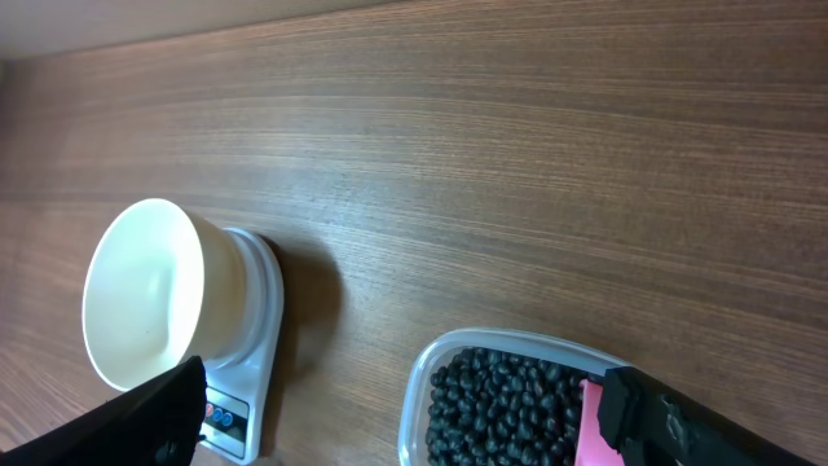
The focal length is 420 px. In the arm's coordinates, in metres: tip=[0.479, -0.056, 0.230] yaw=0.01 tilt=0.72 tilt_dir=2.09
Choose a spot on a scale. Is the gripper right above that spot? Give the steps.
Scale: pixel (239, 368)
Going straight down, the gripper lands at: (524, 340)
Gap right in the image ~ -0.276 m
Gap up in the image ~ -0.039 m
Image right, in the arm's axes = (cos(yaw), sin(yaw)) = (cos(0.01), sin(0.01)) = (1.000, 0.010)
Image up, in the arm's axes = (-sin(yaw), cos(yaw)) = (-0.010, 1.000)
Move = gap right * image right + gap up * image up = -0.276 * (1.000, 0.010) + (-0.039) * (-0.010, 1.000) = (-0.276, -0.042) m
Target = tip + move = (0.479, -0.056) + (-0.276, -0.042) = (0.203, -0.098) m
Length of the move = sqrt((-0.276)**2 + (-0.042)**2) = 0.279 m
Lined up (within 0.02 m)? 0.279 >= 0.02, so no
